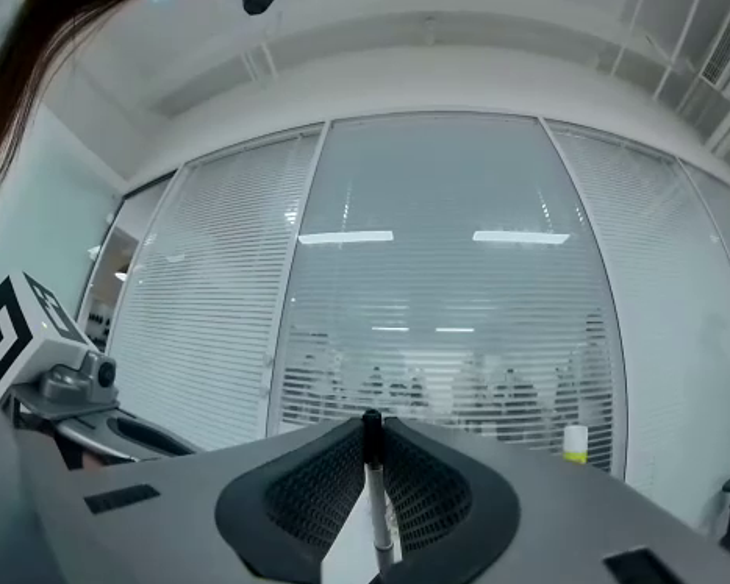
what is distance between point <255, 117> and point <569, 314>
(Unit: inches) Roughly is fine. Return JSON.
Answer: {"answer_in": 78}
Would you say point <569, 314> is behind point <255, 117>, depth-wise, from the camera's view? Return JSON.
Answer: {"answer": false}
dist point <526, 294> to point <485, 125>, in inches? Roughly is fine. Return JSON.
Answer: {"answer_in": 34}
